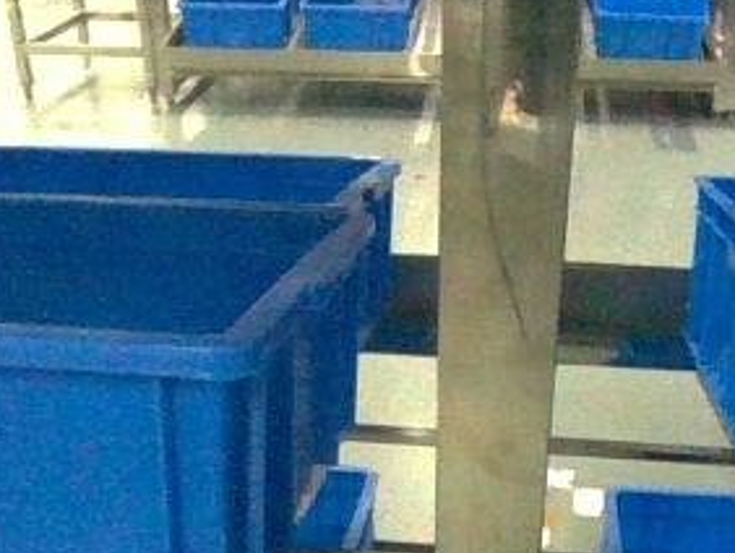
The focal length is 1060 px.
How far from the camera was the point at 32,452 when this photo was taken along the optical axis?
479 millimetres

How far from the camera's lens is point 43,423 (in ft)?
1.550

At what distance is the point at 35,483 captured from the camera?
0.484 metres

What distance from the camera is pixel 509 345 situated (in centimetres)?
33.2

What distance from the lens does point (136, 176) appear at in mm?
1156

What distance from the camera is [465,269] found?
326 mm

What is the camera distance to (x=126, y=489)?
0.476m

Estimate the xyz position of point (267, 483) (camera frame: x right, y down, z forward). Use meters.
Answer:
(-0.052, 0.108, 0.542)

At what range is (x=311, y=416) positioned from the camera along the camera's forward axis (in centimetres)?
63.1

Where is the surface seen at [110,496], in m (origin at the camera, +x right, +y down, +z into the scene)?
(-0.116, 0.101, 0.479)

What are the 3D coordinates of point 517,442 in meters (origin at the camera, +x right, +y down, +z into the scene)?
(0.050, 0.055, 0.345)

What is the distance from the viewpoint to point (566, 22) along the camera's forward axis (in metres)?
0.292
